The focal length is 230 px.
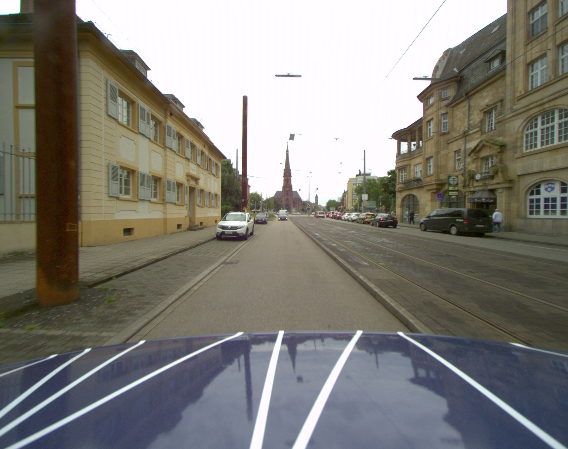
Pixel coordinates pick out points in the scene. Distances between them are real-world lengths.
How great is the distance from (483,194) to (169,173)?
75.3 feet

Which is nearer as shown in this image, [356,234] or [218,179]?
[356,234]

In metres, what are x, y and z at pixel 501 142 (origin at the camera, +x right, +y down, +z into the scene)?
(16.39, -6.17, 17.44)

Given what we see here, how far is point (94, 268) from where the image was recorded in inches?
242

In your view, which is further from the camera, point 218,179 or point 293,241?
point 218,179

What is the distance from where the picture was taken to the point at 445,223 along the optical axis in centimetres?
1661

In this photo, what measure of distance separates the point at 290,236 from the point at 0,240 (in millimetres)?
12114

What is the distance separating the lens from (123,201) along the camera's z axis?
386 inches

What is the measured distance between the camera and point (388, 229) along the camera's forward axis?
66.7 feet

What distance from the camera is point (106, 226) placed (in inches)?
353

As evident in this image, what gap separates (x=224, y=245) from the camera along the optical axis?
11.8 metres

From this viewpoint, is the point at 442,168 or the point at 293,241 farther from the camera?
the point at 442,168

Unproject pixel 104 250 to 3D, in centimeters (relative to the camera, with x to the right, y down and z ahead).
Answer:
(-669, 96, 858)

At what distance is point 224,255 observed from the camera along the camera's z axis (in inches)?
364

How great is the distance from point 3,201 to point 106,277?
21.9ft

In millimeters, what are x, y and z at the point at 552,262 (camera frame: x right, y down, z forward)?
(8659, 1204, 7638)

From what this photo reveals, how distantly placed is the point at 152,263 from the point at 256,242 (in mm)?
6674

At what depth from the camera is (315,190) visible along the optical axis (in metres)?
44.5

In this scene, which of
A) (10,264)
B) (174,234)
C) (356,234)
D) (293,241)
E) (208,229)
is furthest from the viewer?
(208,229)

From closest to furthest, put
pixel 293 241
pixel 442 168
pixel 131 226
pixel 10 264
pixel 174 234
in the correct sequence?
pixel 10 264
pixel 131 226
pixel 293 241
pixel 174 234
pixel 442 168

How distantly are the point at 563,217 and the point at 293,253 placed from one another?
17172 mm

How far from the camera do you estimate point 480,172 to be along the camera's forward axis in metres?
19.2

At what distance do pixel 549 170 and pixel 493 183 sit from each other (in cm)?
342
